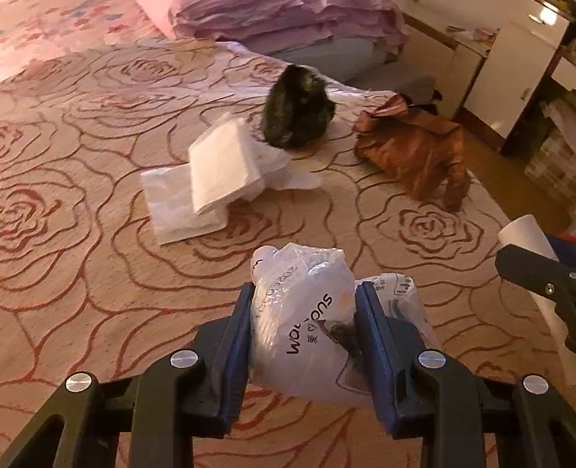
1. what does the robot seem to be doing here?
Picking up crumpled litter off a bed
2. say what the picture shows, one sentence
A gripper reaches for a crumpled white item on a rose-patterned brown bedspread, with other white, black and brown crumpled pieces lying behind it.
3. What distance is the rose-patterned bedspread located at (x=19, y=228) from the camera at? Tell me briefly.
It's roughly 18.1 cm from the lens.
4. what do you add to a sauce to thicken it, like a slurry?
Cornstarch mixed with cold water
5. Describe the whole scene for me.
A dark two-fingered gripper is at a crumpled white piece of material on a brown bedspread with swirling rose outlines. Further back on the bed are another white crumpled piece, a black one and a brown one. Pinkish bedding is bunched up at the far edge, and part of the floor shows at the upper right.
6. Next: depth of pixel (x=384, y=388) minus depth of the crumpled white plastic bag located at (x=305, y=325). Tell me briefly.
Estimated -2.0 cm.
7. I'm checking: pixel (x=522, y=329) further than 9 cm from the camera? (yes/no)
Yes.
